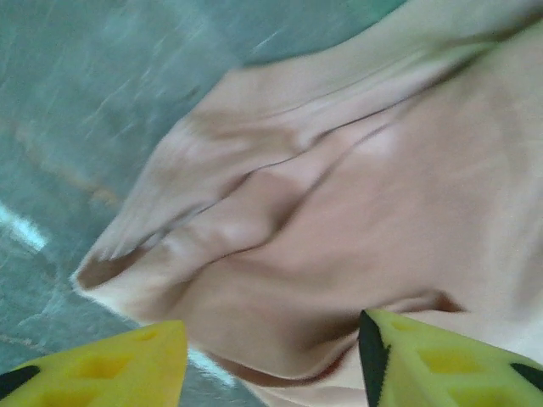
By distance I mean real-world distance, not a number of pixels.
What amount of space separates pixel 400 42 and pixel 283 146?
8.0cm

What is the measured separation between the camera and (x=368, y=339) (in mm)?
85

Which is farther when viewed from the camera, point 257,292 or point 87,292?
point 257,292

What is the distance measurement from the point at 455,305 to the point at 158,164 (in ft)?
0.666

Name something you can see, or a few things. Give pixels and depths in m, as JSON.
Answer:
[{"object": "rumpled pink cloth", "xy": [339, 187], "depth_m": 0.171}]

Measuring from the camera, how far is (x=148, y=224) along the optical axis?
14.5cm

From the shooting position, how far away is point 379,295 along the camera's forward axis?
0.195m

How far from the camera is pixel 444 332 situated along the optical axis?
0.248 feet

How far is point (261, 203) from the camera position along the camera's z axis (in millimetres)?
160

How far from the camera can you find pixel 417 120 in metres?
0.178

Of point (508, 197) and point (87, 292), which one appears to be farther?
point (508, 197)

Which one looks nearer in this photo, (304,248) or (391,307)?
(304,248)

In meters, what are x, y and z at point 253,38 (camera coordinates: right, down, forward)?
(-0.006, -0.071, 0.142)

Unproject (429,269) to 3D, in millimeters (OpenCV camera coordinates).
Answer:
(100, 40, 203)

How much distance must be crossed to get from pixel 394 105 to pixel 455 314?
5.62 inches

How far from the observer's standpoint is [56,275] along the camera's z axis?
0.452ft

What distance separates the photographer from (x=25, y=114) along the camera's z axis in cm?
12.2

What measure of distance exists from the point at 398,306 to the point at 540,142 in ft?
0.458
